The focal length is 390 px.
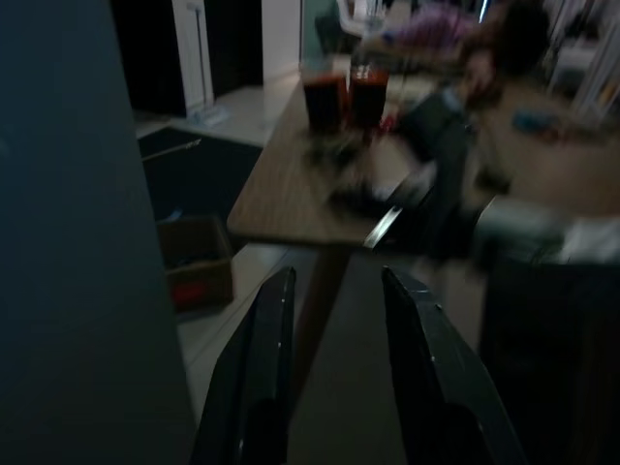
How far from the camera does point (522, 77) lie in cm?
108.3

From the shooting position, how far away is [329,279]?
558 mm

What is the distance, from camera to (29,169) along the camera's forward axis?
0.285m

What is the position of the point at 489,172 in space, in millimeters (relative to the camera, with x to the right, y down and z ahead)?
(266, -91, 572)

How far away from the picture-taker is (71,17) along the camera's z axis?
285 mm

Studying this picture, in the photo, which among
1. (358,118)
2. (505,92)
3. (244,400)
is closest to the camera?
(244,400)

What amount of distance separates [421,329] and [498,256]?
230 millimetres

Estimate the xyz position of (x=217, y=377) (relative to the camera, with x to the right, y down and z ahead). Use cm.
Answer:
(-1.7, 2.7, 7.2)

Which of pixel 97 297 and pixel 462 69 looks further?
pixel 462 69

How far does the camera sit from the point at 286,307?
0.294 ft

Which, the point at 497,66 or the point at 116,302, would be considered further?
the point at 497,66

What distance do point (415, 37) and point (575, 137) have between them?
0.628m

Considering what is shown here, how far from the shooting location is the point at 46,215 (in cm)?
30.7

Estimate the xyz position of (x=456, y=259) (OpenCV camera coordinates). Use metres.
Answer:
(0.115, 0.020, 0.304)

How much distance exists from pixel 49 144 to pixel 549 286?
0.375m

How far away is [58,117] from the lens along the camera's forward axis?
29.5 centimetres

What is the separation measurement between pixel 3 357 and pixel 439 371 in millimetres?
361

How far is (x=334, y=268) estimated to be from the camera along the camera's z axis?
541mm

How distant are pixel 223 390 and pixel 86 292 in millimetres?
355

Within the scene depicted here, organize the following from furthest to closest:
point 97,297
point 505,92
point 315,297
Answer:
point 505,92 → point 315,297 → point 97,297

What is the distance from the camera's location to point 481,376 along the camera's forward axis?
7.0 cm

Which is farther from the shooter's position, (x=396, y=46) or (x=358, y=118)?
(x=396, y=46)

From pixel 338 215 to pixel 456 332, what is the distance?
0.394m
